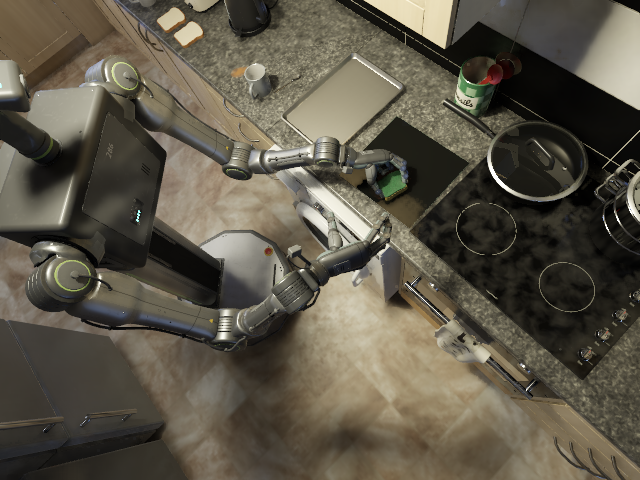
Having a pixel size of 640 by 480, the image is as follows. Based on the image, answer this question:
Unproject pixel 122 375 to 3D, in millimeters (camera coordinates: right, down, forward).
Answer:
(-1009, 692, 2004)

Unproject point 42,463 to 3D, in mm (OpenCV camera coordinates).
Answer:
(-979, 789, 1384)

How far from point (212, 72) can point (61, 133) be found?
0.871 m

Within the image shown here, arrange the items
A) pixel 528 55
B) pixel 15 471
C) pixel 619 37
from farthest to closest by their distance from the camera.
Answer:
pixel 15 471, pixel 528 55, pixel 619 37

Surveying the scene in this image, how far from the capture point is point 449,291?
1.147 meters

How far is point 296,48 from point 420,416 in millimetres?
1720

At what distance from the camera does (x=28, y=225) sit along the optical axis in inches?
31.12

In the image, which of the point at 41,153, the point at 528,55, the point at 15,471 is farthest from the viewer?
the point at 15,471

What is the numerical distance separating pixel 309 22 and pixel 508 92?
0.841 m

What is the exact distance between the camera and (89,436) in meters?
1.502

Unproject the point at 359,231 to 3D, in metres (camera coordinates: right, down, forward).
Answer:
(0.132, -0.028, 1.308)

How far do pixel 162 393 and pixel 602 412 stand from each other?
1945 millimetres

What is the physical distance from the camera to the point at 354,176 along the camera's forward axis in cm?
131.9

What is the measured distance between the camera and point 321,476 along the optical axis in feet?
6.029

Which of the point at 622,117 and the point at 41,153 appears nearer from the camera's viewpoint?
the point at 41,153

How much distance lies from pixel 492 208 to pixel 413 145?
330mm

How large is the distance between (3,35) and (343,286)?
288.5 centimetres

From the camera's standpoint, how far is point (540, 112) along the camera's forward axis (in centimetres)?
121.8

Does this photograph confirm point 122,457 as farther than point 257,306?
Yes

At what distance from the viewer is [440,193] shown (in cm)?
124.7

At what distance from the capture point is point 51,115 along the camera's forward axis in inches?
34.79

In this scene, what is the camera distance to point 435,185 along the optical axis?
1.259m

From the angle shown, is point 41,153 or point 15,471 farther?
point 15,471
